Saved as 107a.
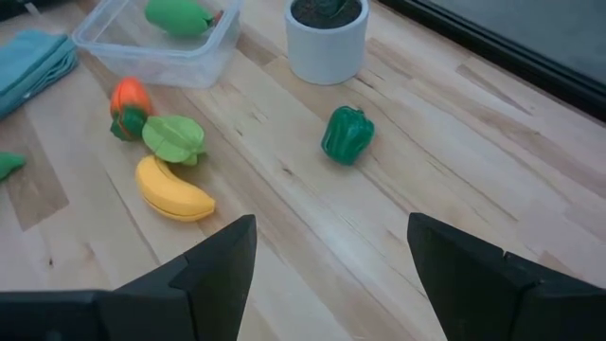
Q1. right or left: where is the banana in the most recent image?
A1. left

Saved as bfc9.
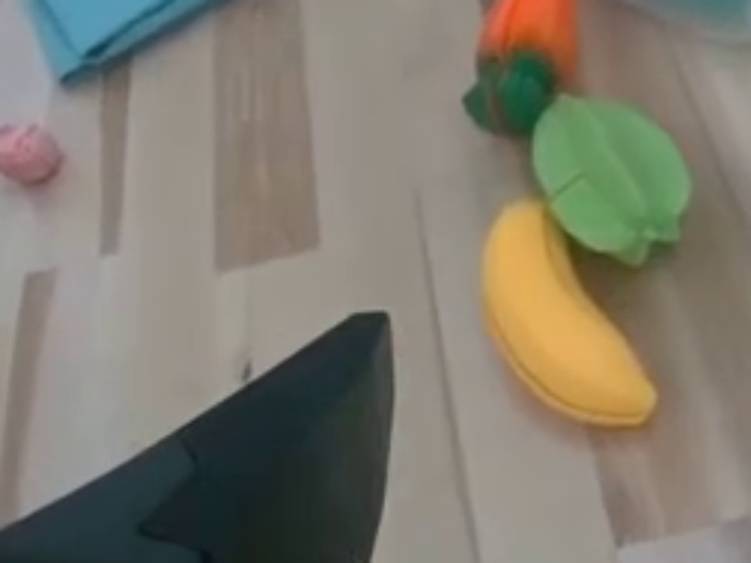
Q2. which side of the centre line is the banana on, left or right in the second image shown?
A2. right

